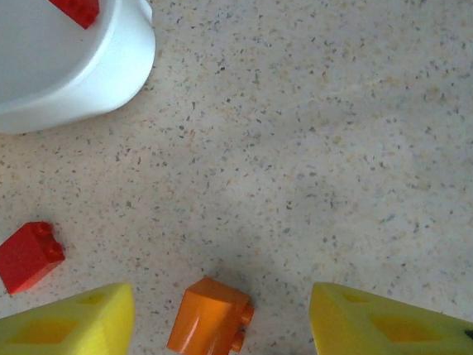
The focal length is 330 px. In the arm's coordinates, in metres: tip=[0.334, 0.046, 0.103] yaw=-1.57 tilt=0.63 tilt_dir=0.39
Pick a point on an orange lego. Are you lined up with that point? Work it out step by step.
Orange lego: pixel (213, 309)
Spot straight below the gripper: (265, 259)
Error right in the picture ≈ -0.022 m
Error up in the picture ≈ -0.022 m
Picture right, in the arm's axes = (cos(yaw), sin(yaw)) = (cos(-1.57), sin(-1.57)) = (0.001, -1.000)
Picture up, in the arm's axes = (-sin(yaw), cos(yaw)) = (1.000, 0.001)
Move = error right × picture right + error up × picture up = -0.022 × (0.001, -1.000) + (-0.022) × (1.000, 0.001) = (-0.022, 0.022) m
Goal = tip + move = (0.334, 0.046) + (-0.022, 0.022) = (0.312, 0.068) m
Distance to move = √((-0.022)² + 0.022²) = 0.031 m
Lined up (within 0.02 m)? 0.031 ≥ 0.02, so no
